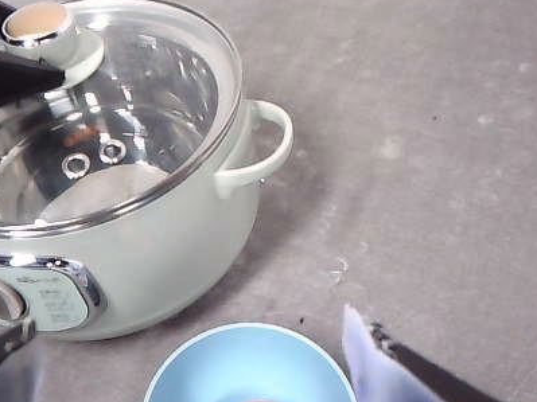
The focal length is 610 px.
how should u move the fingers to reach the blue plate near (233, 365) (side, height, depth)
2.3 centimetres to the right; 15.2 centimetres down; 20.7 centimetres forward.

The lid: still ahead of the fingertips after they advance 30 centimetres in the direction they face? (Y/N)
Y.

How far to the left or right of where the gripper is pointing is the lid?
10.4 centimetres to the left.

